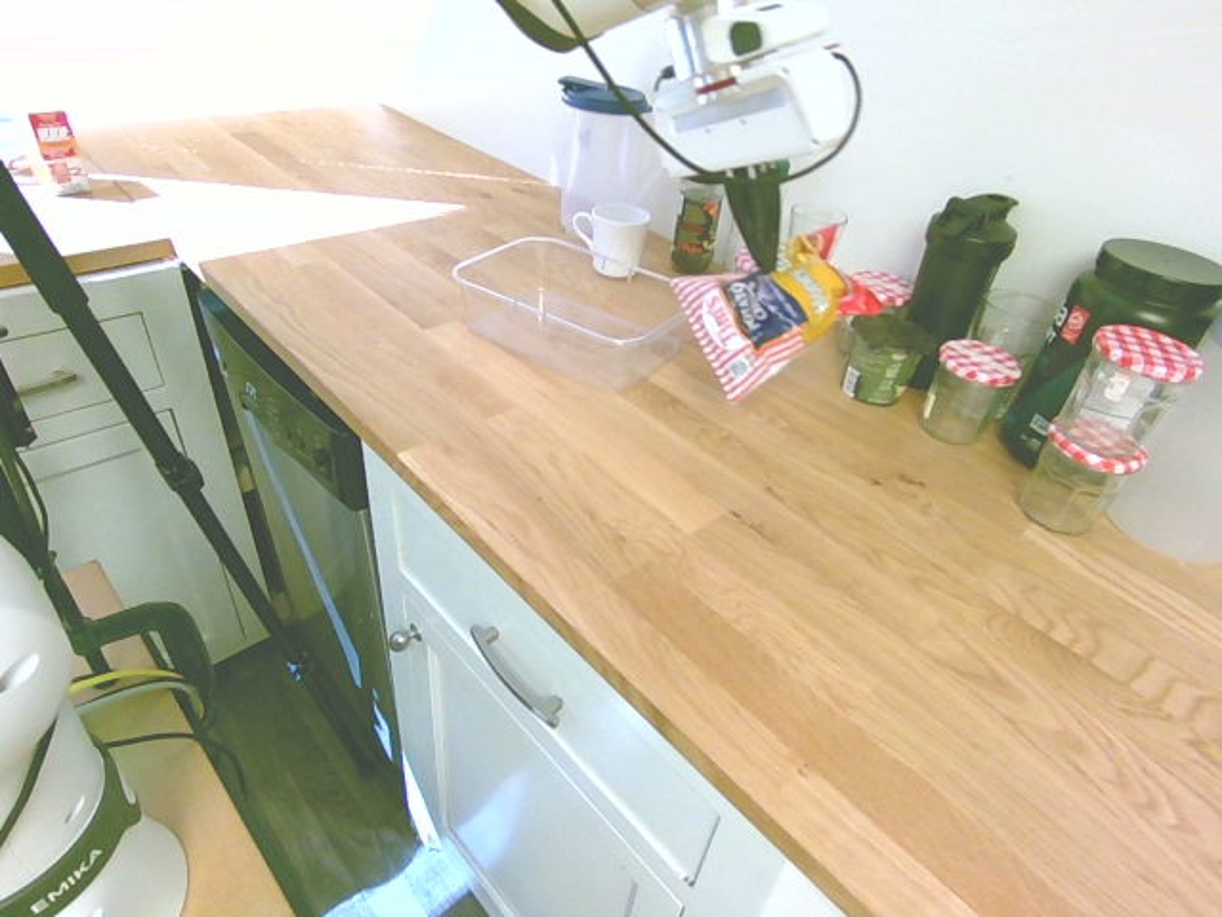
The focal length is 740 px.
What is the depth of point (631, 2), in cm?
54.5
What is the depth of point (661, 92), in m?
0.693
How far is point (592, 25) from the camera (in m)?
0.570
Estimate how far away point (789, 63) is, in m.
0.562
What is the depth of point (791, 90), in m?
0.571
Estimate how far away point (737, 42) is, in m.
0.579
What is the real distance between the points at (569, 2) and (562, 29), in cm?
2.5
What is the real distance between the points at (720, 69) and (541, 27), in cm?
15.1
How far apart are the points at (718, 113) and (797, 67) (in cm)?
10.0
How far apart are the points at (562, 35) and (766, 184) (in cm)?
21.4
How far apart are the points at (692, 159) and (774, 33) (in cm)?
15.4
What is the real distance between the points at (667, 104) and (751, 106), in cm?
10.7
